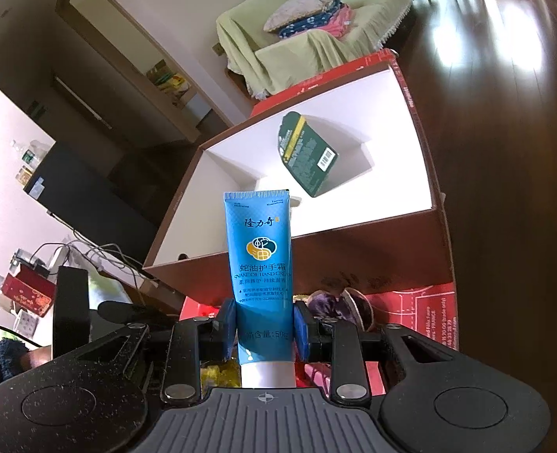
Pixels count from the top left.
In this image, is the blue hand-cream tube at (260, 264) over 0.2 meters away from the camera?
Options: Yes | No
No
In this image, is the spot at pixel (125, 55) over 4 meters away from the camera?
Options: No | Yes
No
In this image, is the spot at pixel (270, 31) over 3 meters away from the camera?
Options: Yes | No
No
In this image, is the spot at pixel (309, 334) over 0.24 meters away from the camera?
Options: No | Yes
No
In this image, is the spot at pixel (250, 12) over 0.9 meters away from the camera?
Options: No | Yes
Yes
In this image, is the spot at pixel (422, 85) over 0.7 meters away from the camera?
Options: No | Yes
Yes
